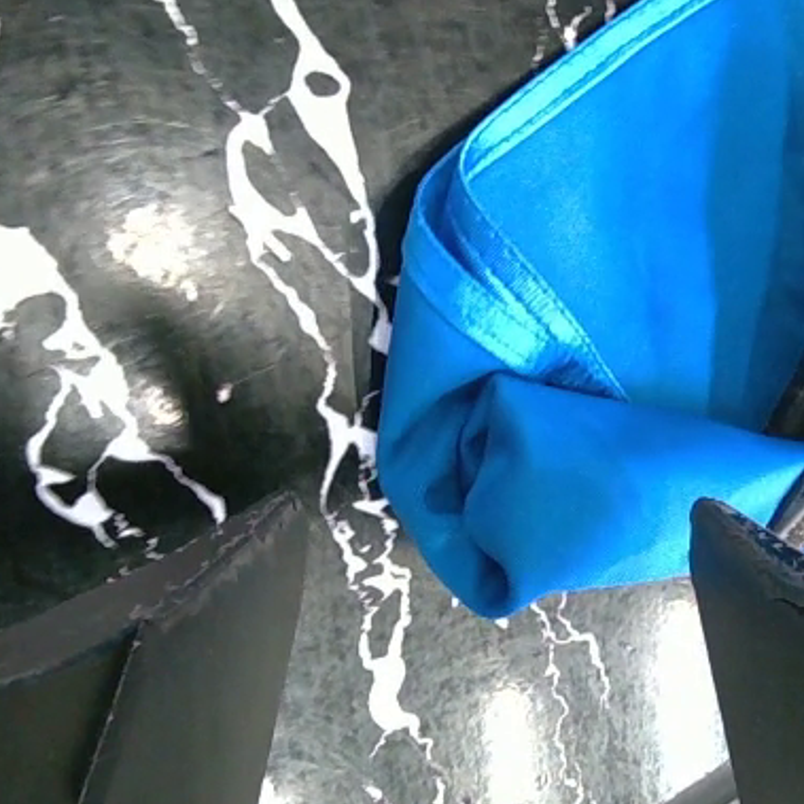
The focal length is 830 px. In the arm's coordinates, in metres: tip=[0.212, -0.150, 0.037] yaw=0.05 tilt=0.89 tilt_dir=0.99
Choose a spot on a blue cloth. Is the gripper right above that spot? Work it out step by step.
Blue cloth: at (622, 249)
Spot straight below the gripper: (453, 494)
Gap right in the picture ~ 0.051 m
Gap up in the picture ~ 0.047 m
Picture right, in the arm's axes = (cos(yaw), sin(yaw)) = (cos(0.05), sin(0.05)) = (0.999, 0.050)
Picture up, in the arm's axes = (-sin(yaw), cos(yaw)) = (-0.050, 0.999)
Move = gap right * picture right + gap up * picture up = 0.051 * (0.999, 0.050) + 0.047 * (-0.050, 0.999) = (0.049, 0.050) m
Goal = tip + move = (0.212, -0.150) + (0.049, 0.050) = (0.261, -0.100) m
Distance to move = sqrt(0.049**2 + 0.050**2) = 0.070 m
Lined up (within 0.02 m)? 0.070 >= 0.02, so no
